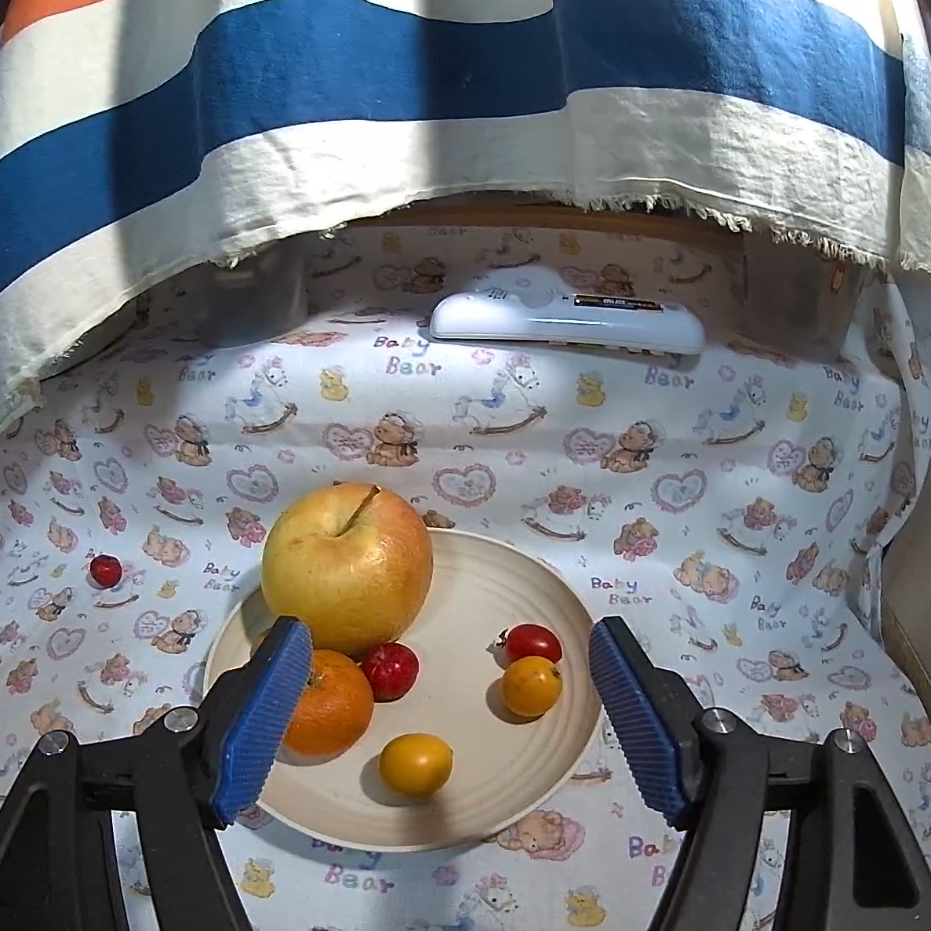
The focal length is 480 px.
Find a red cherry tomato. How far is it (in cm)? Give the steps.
Pixel: (532, 644)
Endpoints: (503, 642), (560, 644)
Size in pixels = sqrt((560 - 503)**2 + (644 - 642)**2) = 57 px
True size ~ 2.9 cm
Distance from the camera = focal length * true size / size in pixels = 480 * 2.9 / 57 = 24.4 cm
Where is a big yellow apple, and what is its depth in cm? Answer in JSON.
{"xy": [347, 568], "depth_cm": 20.4}
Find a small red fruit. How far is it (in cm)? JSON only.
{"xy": [390, 671], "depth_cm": 21.1}
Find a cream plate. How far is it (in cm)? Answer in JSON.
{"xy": [514, 783], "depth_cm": 17.7}
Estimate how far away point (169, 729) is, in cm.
6.5
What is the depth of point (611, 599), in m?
0.28
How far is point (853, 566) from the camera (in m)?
0.28
